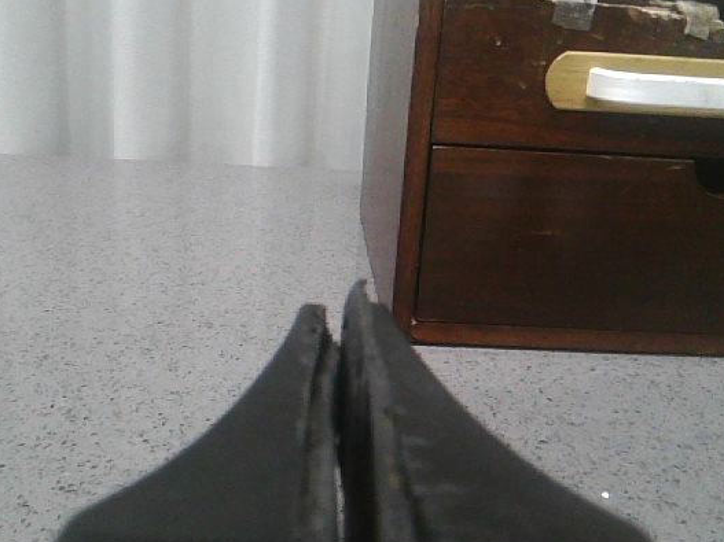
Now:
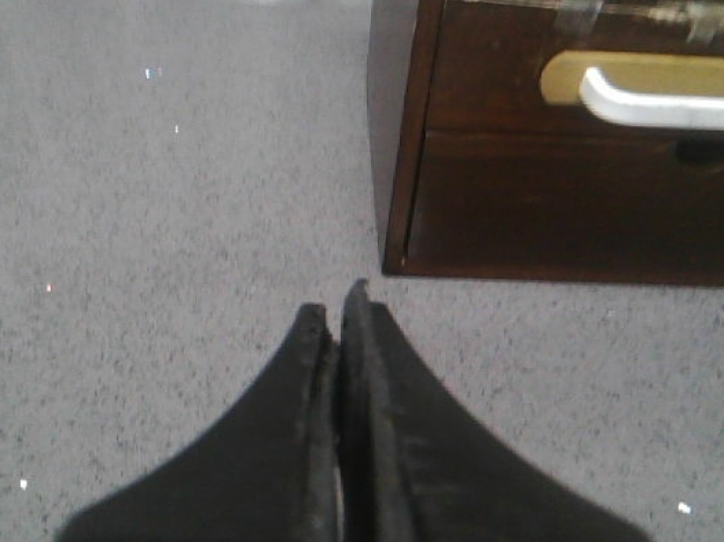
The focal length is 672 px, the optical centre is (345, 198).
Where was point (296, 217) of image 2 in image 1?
[289, 298]
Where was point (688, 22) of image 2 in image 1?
[682, 19]
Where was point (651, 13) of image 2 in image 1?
[645, 10]
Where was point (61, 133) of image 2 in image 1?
[38, 239]
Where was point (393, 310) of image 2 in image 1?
hidden
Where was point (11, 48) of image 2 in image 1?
[0, 187]
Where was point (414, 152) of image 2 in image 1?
[421, 172]
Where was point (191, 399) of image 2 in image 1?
[158, 447]
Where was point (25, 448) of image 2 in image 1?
out of view
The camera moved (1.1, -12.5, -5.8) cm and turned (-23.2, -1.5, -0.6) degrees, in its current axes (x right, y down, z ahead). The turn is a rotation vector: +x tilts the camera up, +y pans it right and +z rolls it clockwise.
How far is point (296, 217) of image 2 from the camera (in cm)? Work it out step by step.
Match in image 1: (289, 298)
Lens distortion: small
Without the rotation = (289, 298) rotated by (23.2, 1.5, 0.6) degrees = (306, 21)
Disparity in y = 21 - 217 = -196 px
Pixels from centre = 21 - 198 = -177 px
Depth = (focal length * move down - pixels from centre * move ahead) / disparity = (672 * (-12.5) - (-177) * (-5.8)) / (-196) = (-8400 - 1026.6) / (-196) = -9426.6 / (-196) = 48.1 cm
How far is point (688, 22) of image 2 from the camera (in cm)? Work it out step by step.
Match in image 1: (682, 19)
Lens distortion: small
Without the rotation = (682, 19) rotated by (23.2, 1.5, 0.6) degrees = (789, -331)
Disparity in y = -331 - 22 = -353 px
Pixels from centre = -331 - 198 = -529 px
Depth = (focal length * move down - pixels from centre * move ahead) / disparity = (672 * (-12.5) - (-529) * (-5.8)) / (-353) = (-8400 - 3068.2) / (-353) = -11468.2 / (-353) = 32.5 cm
